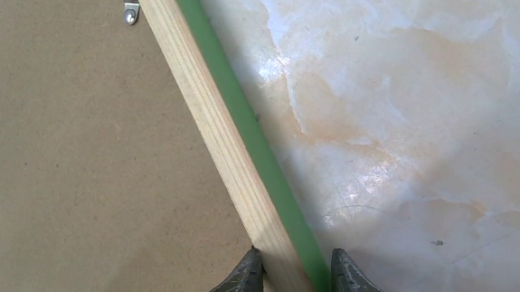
Measured at the fingertips, my distance to the metal clip is 12.1 cm.
